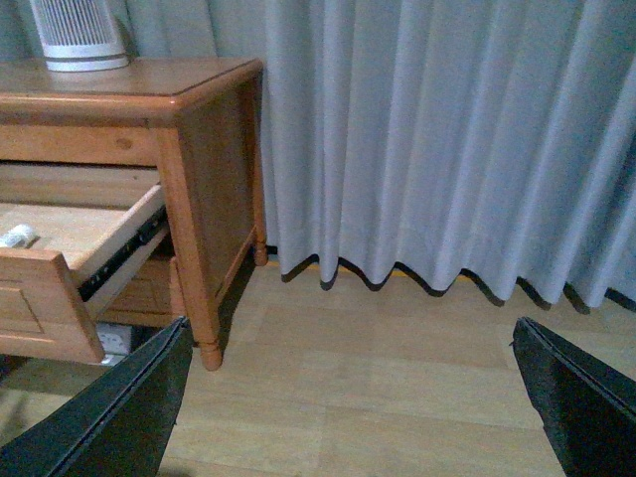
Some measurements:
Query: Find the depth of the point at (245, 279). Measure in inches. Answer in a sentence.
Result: The camera sees the point at (245, 279) at a depth of 40.6 inches.
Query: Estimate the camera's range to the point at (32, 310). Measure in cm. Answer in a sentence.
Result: The camera sees the point at (32, 310) at a depth of 37.4 centimetres.
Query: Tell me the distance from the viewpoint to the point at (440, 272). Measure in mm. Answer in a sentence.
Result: The point at (440, 272) lies at roughly 913 millimetres from the camera.
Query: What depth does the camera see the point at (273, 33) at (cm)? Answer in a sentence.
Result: The camera sees the point at (273, 33) at a depth of 69.4 centimetres.
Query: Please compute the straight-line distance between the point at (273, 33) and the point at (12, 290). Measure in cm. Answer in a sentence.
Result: In the real scene, the point at (273, 33) and the point at (12, 290) are separated by 56.9 centimetres, point to point.
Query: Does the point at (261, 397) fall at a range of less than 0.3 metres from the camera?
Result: no
